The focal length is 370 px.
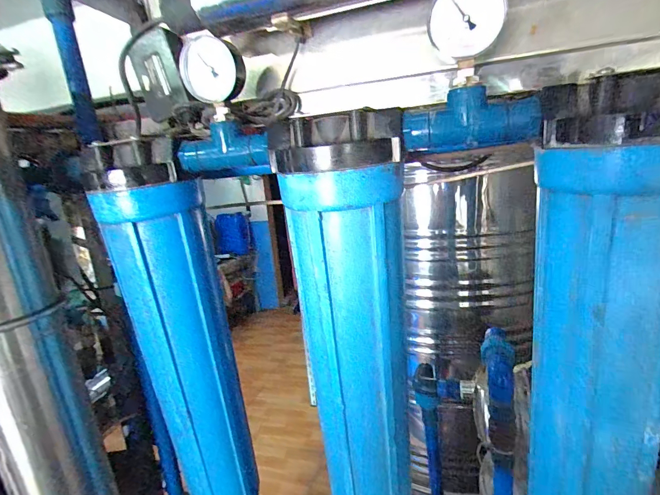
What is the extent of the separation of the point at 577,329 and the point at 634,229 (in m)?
0.097

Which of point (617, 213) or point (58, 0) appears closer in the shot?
point (617, 213)

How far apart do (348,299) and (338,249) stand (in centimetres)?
5.2

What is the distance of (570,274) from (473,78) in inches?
7.38

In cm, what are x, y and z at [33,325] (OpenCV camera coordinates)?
(-33.8, 8.8, 42.0)

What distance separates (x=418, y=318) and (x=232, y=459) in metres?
0.990

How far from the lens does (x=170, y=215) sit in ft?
1.415

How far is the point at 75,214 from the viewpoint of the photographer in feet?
1.997

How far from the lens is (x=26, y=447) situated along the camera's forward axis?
0.459m

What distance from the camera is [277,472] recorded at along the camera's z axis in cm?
188.2

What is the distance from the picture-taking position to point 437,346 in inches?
49.92

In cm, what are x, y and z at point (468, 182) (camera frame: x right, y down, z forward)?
(45.2, -21.3, 120.3)

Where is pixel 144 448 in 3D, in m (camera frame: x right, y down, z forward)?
(-0.371, 0.404, 0.742)

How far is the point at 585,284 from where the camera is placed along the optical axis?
30.8cm

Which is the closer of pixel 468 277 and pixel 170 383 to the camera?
pixel 170 383

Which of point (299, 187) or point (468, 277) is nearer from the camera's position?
point (299, 187)

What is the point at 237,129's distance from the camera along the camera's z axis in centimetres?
41.1

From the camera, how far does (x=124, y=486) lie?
712mm

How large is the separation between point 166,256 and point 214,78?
209mm

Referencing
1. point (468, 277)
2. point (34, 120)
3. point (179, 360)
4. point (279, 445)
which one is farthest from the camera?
point (279, 445)

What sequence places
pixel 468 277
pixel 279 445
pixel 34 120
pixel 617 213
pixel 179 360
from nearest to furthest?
pixel 617 213 → pixel 179 360 → pixel 34 120 → pixel 468 277 → pixel 279 445

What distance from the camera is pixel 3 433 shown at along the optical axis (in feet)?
1.433

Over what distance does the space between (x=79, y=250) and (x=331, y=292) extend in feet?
1.670
